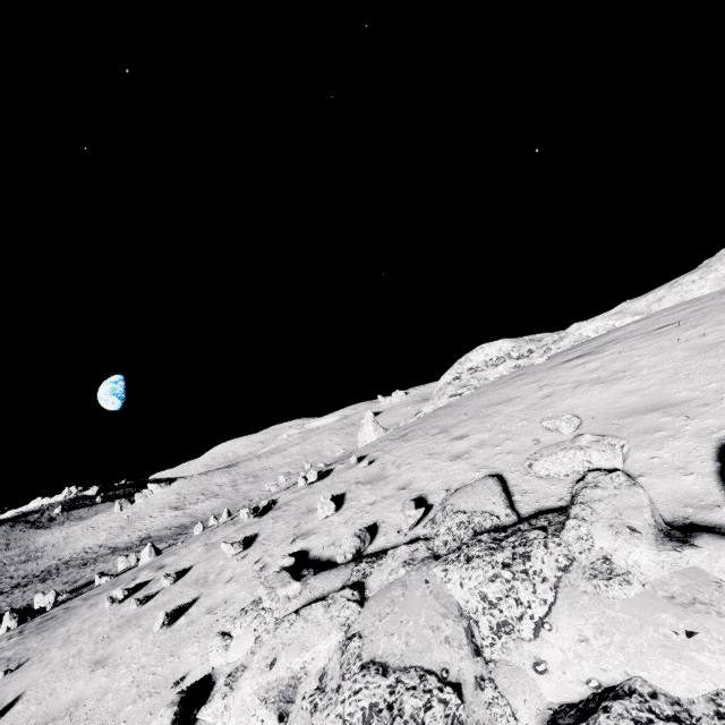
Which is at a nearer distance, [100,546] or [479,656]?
[479,656]

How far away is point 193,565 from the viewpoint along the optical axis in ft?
30.6

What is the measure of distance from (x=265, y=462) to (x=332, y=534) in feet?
244

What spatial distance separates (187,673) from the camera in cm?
521

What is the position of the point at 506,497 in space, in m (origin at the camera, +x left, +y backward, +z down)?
(-2.14, -5.36, 2.00)

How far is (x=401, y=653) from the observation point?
3.44 m

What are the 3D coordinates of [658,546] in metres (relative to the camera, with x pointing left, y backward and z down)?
(-2.62, -3.21, 1.63)

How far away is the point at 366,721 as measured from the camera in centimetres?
298

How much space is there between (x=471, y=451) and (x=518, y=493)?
2.20m

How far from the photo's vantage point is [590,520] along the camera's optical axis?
3.70 meters

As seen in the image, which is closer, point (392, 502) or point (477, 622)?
point (477, 622)

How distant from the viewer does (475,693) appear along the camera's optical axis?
3.00 meters

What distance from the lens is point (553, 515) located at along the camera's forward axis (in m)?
4.35

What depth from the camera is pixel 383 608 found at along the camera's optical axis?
4.02 m

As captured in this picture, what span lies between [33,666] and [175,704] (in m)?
6.64

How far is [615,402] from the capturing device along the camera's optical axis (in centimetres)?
684

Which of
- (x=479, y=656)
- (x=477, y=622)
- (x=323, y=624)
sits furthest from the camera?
(x=323, y=624)

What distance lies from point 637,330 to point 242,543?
1264cm

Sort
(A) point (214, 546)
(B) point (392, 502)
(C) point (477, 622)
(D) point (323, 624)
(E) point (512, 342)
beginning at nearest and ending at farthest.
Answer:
(C) point (477, 622) → (D) point (323, 624) → (B) point (392, 502) → (A) point (214, 546) → (E) point (512, 342)

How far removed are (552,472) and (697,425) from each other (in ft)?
6.72

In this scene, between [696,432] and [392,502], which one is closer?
[696,432]

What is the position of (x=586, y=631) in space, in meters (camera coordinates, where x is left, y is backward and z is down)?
(-1.81, -2.94, 2.18)

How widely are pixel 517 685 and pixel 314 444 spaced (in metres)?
75.4
